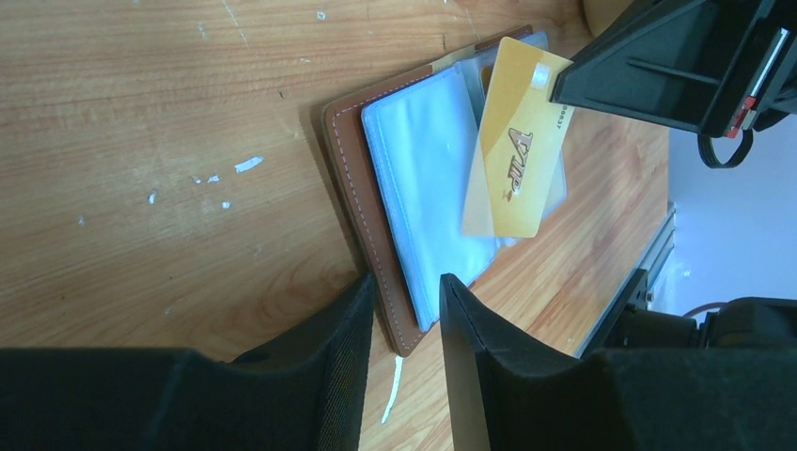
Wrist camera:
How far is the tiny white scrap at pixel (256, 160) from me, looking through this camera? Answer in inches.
4.6 inches

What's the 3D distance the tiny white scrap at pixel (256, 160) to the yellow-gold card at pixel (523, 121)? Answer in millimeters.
122 millimeters

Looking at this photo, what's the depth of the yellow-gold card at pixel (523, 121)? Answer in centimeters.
18.5 centimeters

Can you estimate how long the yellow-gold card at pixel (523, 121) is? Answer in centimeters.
8.5 centimeters

